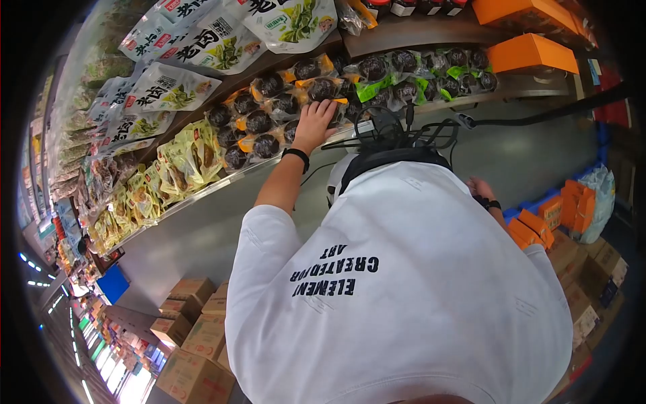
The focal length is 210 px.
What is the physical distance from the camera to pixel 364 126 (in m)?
0.611

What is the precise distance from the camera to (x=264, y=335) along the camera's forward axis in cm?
16.1

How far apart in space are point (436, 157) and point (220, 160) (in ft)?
2.227

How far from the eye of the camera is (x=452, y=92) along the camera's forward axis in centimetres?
51.9

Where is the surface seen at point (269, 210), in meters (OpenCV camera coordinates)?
(-0.106, 0.008, 0.329)

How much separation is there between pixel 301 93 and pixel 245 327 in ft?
2.018

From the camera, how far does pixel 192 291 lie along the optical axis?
1588 mm

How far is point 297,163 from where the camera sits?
440 mm

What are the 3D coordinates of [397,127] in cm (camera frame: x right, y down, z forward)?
(20.2, -25.2, 60.5)

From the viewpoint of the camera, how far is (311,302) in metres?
0.178

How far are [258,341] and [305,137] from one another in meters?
0.469

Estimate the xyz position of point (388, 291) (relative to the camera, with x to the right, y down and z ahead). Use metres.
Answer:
(0.047, 0.074, 0.165)

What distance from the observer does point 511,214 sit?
3.901 ft

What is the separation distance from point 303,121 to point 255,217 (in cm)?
32.3

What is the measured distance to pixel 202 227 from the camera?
148.3cm

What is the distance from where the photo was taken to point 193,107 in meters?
0.481

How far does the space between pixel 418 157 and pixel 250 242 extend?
0.297 meters

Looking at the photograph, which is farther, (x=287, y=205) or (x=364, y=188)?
(x=287, y=205)

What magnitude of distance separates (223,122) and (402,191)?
0.599 meters
